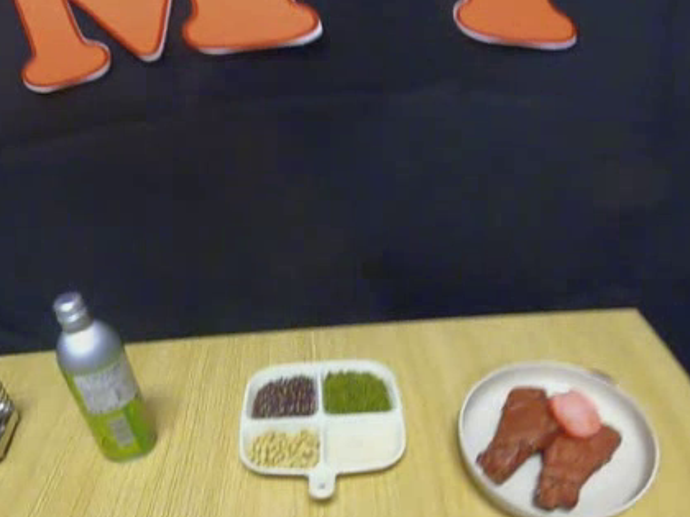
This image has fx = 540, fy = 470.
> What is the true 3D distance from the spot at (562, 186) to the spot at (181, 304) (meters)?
Around 0.554 m, point to point.
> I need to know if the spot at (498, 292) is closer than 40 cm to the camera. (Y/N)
N.
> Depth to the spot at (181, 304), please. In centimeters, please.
Maybe 74.3 cm.
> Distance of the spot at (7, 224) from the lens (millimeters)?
671 mm or so.
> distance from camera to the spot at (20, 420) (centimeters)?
It's about 52.7 cm away.
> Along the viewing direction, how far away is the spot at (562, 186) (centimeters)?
Close to 62.6 cm.
